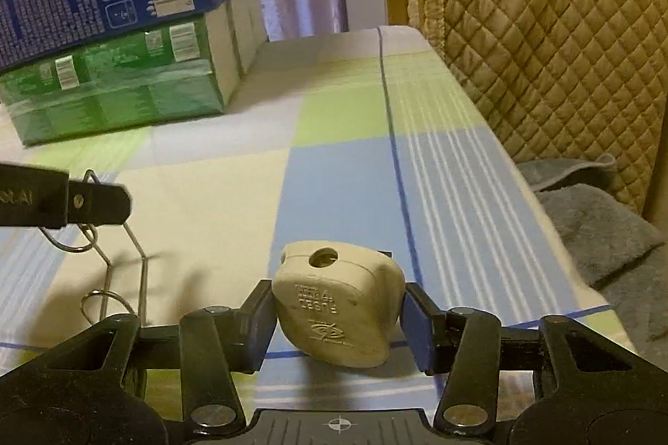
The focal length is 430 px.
The beige plug adapter is fixed. To meet it, should the grey cloth at (616,248) go farther from the camera or closer to the camera? Reply with one of those two words.
closer
Pretend the robot grabs the grey cloth at (616,248) and brings it to the beige plug adapter. Does the gripper carry it left or right in the frame?
left
Is the beige plug adapter more than 3 centimetres in width?
yes
